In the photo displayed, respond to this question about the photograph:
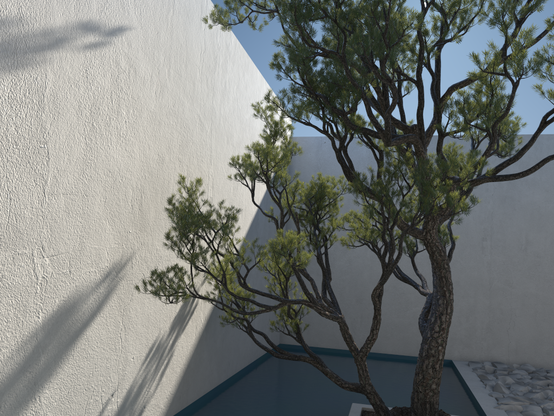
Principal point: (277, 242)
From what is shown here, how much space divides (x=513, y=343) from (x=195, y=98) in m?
4.62

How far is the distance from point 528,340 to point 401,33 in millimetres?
4381

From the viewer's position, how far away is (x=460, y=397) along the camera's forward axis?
14.1ft

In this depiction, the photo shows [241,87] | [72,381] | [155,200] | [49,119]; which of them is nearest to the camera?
[49,119]

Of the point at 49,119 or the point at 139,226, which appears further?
the point at 139,226

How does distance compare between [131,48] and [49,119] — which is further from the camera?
[131,48]

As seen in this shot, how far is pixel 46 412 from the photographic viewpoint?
2.04 m

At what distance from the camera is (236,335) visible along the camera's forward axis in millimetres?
4503

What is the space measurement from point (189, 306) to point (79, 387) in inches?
49.1

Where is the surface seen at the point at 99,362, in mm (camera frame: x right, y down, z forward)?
(-889, 601, 2400)

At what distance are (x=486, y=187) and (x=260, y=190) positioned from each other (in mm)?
2813

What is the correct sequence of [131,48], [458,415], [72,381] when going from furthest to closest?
[458,415]
[131,48]
[72,381]

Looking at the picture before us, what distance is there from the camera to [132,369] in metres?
2.71

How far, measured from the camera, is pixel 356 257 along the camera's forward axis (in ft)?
20.1

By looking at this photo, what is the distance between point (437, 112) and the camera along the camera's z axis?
8.73 feet

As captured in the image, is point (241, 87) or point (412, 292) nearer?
point (241, 87)

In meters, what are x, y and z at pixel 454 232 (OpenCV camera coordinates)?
(2.18, -0.13, 5.87)

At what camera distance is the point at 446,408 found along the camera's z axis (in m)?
3.94

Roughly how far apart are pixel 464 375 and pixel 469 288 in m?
1.21

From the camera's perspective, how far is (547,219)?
5.63 m

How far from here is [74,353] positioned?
221 centimetres

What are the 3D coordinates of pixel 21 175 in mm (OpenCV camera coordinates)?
(-986, -259, 1849)

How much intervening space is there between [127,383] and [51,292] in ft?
2.82
